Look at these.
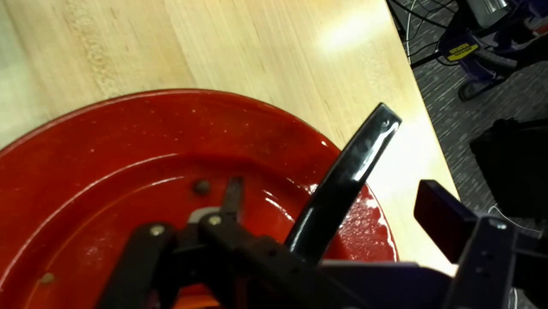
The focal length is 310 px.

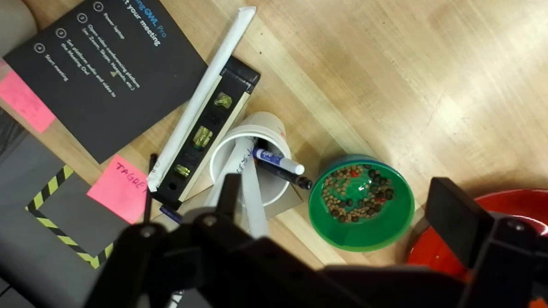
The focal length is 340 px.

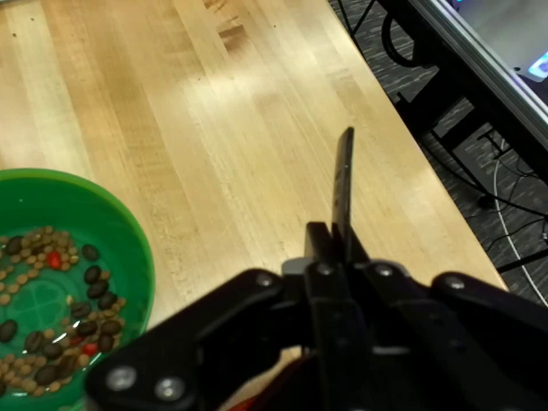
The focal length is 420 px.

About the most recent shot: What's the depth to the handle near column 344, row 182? 15.5 centimeters
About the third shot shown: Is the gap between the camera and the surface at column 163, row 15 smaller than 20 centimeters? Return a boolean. false
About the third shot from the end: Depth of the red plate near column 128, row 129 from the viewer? 15.9 centimeters
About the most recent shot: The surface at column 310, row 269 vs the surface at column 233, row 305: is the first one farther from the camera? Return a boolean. true
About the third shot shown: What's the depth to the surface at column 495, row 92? 58.6 centimeters
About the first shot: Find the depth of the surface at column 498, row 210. 176.7 centimeters
